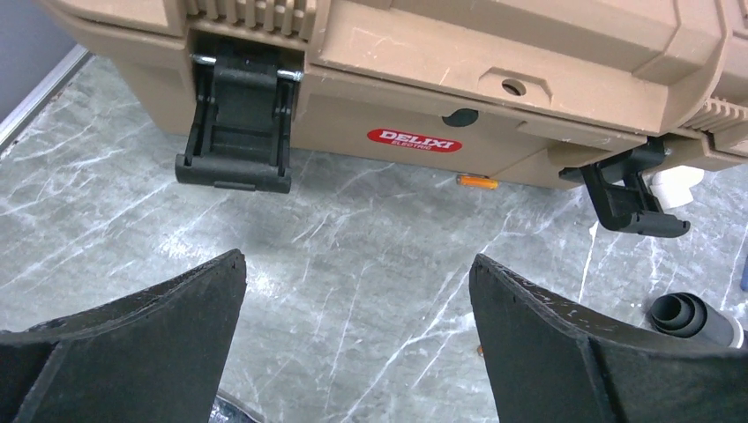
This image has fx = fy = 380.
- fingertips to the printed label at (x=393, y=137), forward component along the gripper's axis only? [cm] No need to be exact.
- About 15 centimetres, forward only.
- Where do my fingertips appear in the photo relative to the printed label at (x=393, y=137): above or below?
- In the photo, the fingertips are below the printed label at (x=393, y=137).
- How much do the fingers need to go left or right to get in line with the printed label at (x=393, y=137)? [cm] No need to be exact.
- I'd say 2 centimetres to the right.
